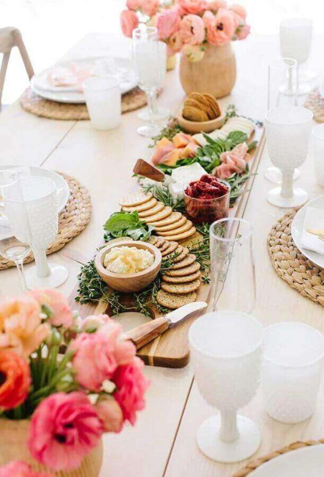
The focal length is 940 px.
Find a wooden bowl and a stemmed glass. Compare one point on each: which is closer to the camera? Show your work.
Wooden bowl: at (129, 278), depth ≈ 144.5 cm
Stemmed glass: at (149, 70), depth ≈ 198.4 cm
Compare the depths: 144.5 < 198.4
Answer: wooden bowl
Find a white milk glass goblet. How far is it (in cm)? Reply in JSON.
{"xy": [226, 381], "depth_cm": 117.2}
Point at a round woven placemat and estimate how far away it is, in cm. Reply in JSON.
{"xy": [74, 108], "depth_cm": 214.6}
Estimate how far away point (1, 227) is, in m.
1.54
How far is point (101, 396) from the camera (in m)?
1.10
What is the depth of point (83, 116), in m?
2.11
